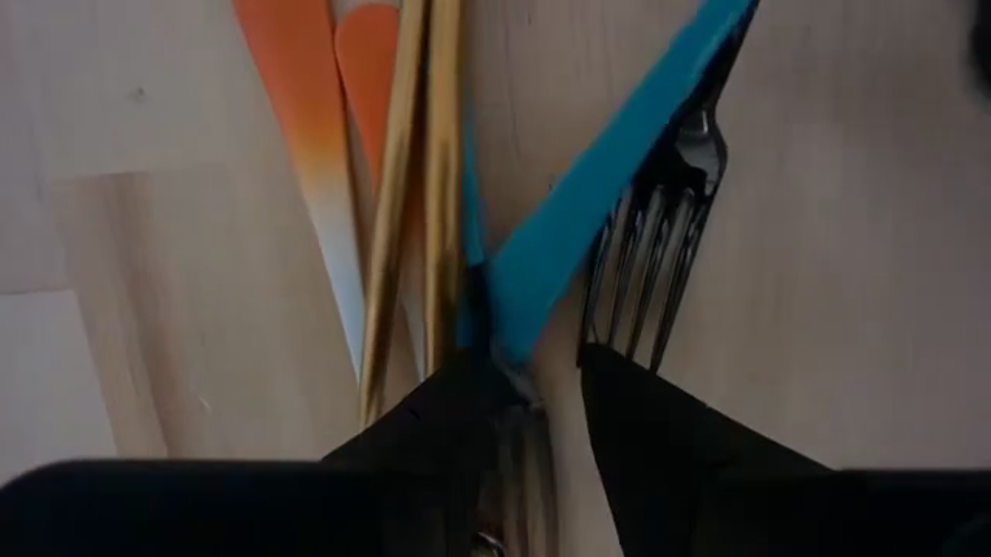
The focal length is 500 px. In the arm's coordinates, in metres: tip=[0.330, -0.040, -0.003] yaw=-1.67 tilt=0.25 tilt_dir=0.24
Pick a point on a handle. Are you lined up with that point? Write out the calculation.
Handle: pixel (504, 328)
Where the gripper would land: (544, 369)
Offset right in the image ≈ -0.009 m
Offset up in the image ≈ 0.009 m
Image right, in the arm's axes = (cos(yaw), sin(yaw)) = (cos(-1.67), sin(-1.67)) = (-0.099, -0.995)
Image up, in the arm's axes = (-sin(yaw), cos(yaw)) = (0.995, -0.099)
Move = offset right * image right + offset up * image up = -0.009 * (-0.099, -0.995) + 0.009 * (0.995, -0.099) = (0.010, 0.008) m
Target = tip + move = (0.330, -0.040) + (0.010, 0.008) = (0.340, -0.032) m
Length of the move = sqrt(0.010^2 + 0.008^2) = 0.013 m
Lined up (within 0.02 m)? 0.013 < 0.02, so yes
